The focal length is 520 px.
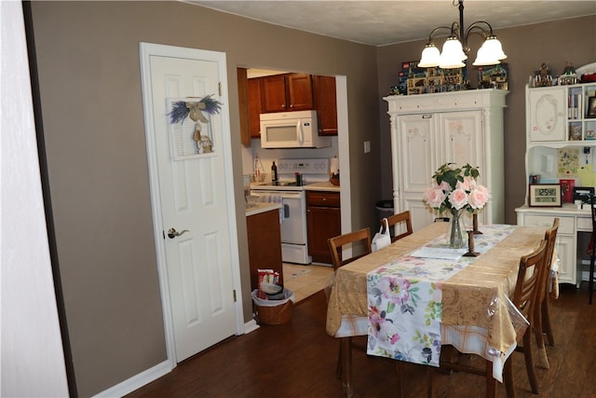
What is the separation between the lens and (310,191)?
5.87 m

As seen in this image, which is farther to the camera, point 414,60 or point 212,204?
point 414,60

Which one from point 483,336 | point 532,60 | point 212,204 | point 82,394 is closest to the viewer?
point 483,336

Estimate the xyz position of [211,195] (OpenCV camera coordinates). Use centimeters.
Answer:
(-63, -3, 375)

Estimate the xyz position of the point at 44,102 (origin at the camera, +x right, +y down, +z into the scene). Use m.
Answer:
(-1.33, -0.51, 2.70)

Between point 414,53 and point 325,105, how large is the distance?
3.70ft

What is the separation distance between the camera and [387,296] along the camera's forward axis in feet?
8.55

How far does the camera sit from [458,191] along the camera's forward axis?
2947 mm

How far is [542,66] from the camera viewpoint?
15.5 ft

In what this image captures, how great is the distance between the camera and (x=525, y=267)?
7.89ft

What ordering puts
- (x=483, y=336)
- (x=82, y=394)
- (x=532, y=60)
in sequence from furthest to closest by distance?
(x=532, y=60), (x=82, y=394), (x=483, y=336)

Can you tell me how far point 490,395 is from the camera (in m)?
2.48

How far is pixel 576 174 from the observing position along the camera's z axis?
482 cm

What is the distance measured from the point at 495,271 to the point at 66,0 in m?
2.67

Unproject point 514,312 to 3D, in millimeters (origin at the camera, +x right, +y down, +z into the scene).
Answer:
(1034, 543, 2461)

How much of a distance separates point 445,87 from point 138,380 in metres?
3.74

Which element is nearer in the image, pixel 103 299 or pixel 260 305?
pixel 103 299

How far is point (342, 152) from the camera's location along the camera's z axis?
17.8ft

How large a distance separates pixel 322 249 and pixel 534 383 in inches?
127

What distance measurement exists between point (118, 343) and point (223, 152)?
59.4 inches

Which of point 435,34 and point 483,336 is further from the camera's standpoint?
point 435,34

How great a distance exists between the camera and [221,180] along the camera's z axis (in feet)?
12.5

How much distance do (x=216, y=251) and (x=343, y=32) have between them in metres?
2.43
